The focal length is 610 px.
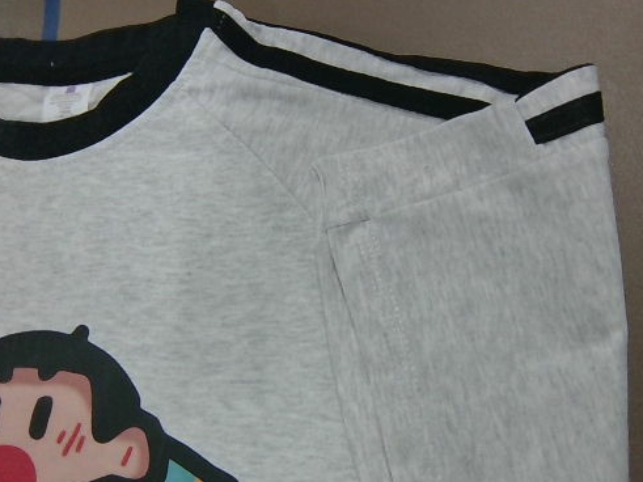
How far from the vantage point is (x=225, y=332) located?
27.2cm

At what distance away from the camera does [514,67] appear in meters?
0.270

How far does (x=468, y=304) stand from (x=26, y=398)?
209 mm

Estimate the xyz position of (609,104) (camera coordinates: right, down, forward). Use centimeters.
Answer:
(12.3, -5.9, 25.2)

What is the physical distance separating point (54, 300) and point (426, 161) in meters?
0.190

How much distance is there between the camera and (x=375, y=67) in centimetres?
28.2

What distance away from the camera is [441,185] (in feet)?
0.841

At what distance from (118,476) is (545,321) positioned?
193 mm

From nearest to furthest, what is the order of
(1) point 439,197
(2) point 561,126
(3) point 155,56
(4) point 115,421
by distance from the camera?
1. (2) point 561,126
2. (1) point 439,197
3. (4) point 115,421
4. (3) point 155,56

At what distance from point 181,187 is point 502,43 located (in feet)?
0.543

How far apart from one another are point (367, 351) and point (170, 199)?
123 millimetres

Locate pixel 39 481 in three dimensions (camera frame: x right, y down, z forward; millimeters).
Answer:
(-126, 108, 278)

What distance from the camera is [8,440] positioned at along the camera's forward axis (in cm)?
28.8

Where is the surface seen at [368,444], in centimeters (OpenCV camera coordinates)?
(1.9, 8.2, 24.0)

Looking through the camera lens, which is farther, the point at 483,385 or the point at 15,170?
the point at 15,170

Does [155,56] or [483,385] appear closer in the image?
[483,385]

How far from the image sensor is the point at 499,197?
0.245 metres

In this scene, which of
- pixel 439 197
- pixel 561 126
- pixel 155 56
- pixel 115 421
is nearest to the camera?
pixel 561 126

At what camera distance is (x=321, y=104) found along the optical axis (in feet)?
0.946

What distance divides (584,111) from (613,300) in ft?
0.237

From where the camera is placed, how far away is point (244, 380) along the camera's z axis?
0.864 feet

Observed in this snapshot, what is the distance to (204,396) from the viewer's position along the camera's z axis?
10.49 inches

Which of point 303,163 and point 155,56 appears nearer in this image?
point 303,163
